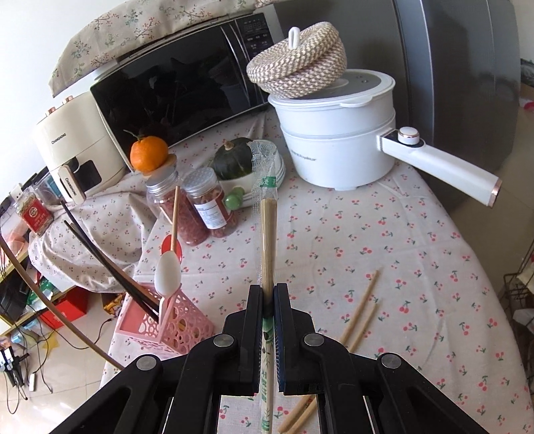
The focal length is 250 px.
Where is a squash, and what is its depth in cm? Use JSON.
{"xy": [232, 162], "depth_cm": 45.5}
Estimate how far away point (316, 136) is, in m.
0.377
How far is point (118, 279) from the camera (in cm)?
25.9
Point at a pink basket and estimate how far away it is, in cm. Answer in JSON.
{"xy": [186, 326], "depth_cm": 26.6}
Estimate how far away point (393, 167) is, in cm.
45.6
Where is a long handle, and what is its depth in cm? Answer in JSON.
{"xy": [471, 180], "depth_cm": 24.1}
